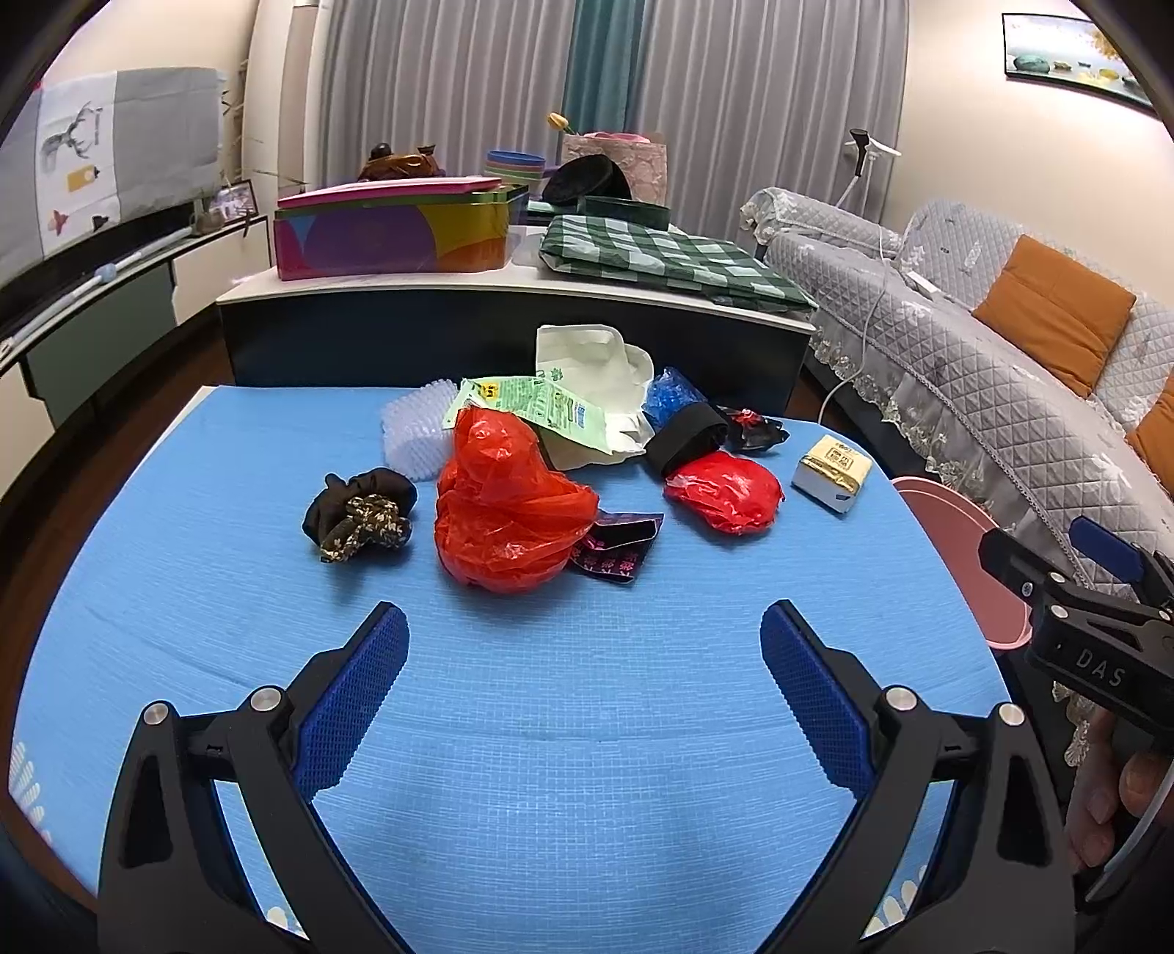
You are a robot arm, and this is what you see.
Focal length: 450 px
After rotating the image 180 degrees, does the tissue pack appear to the left of the dark patterned wrapper? yes
Which side edge of the image, left or right, would the tissue pack reach first if pushed sideways along the shortest route out? right
